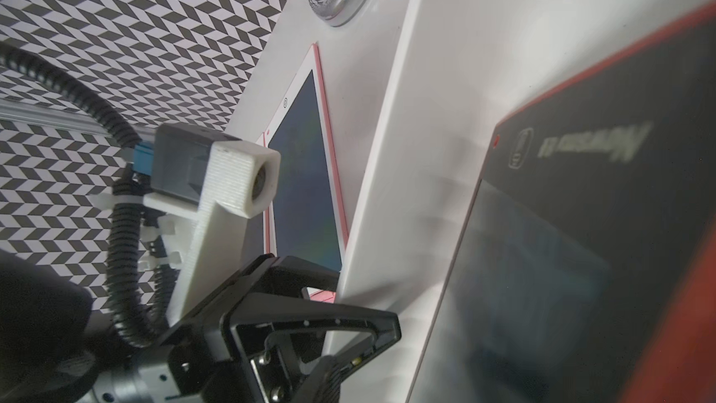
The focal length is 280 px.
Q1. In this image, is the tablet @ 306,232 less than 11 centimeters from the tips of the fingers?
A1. no

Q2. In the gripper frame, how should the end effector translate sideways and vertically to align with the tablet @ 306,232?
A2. 7.3 centimeters to the left; 7.2 centimeters down

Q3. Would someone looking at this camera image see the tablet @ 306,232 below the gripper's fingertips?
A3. no

